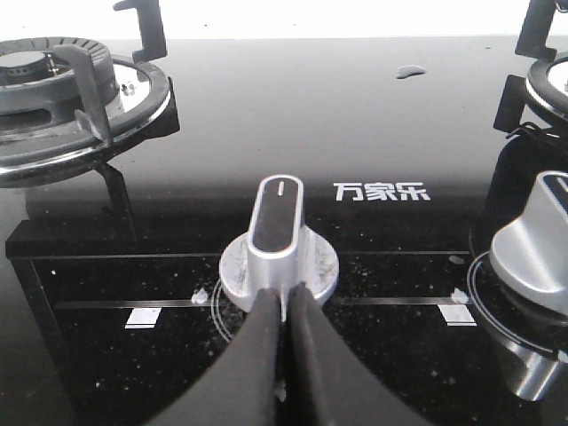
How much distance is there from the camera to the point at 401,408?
0.056 metres

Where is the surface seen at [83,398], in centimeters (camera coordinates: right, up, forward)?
(-6.2, -6.2, 13.6)

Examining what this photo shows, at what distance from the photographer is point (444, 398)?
0.436ft

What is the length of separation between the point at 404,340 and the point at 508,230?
0.058m

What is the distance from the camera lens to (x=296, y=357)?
0.268ft

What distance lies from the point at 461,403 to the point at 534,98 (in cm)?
24.5

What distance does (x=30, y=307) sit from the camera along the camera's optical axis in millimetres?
167

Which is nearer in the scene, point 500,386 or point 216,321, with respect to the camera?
point 500,386

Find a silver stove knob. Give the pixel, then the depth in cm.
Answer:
(277,240), 13.0 cm

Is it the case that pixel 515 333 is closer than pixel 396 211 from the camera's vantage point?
Yes

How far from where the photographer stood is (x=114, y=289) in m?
0.172

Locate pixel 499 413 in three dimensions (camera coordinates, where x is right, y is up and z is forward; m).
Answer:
(0.063, -0.064, 0.129)

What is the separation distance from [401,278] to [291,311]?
9.0 centimetres

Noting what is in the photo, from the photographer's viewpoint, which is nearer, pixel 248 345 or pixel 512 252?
pixel 248 345

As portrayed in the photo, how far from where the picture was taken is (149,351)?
149 mm

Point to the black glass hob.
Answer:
[355, 116]

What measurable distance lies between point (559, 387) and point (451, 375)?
0.106ft

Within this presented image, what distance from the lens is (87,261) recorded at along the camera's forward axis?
7.32 inches

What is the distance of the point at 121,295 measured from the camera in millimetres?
170
